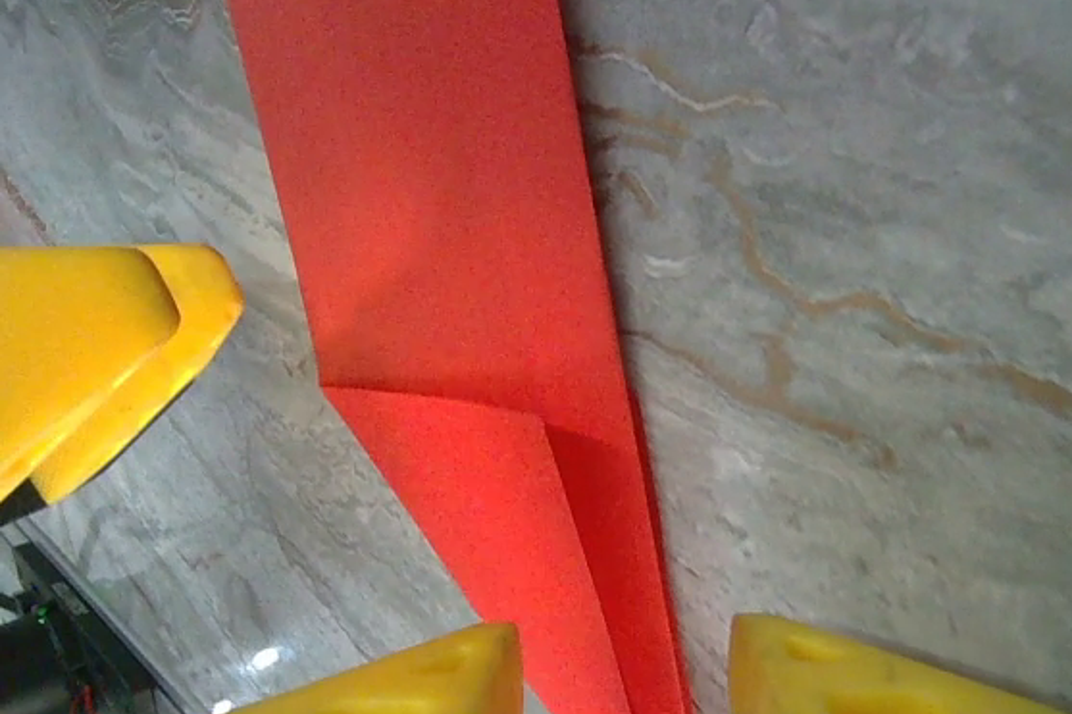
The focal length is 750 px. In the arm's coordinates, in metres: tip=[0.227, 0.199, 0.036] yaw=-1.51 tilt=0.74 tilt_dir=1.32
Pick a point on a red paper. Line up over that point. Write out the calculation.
Red paper: at (399, 27)
Going straight down, the gripper lands at: (730, 580)
Error right in the picture ~ -0.062 m
Error up in the picture ~ 0.084 m
Picture right, in the arm's axes = (cos(yaw), sin(yaw)) = (cos(-1.51), sin(-1.51)) = (0.061, -0.998)
Picture up, in the arm's axes = (-sin(yaw), cos(yaw)) = (0.998, 0.061)
Move = error right * picture right + error up * picture up = -0.062 * (0.061, -0.998) + 0.084 * (0.998, 0.061) = (0.080, 0.067) m
Target = tip + move = (0.227, 0.199) + (0.080, 0.067) = (0.307, 0.266) m
Length of the move = sqrt(0.080**2 + 0.067**2) = 0.104 m
Lined up already (within 0.02 m)? 0.104 >= 0.02, so no
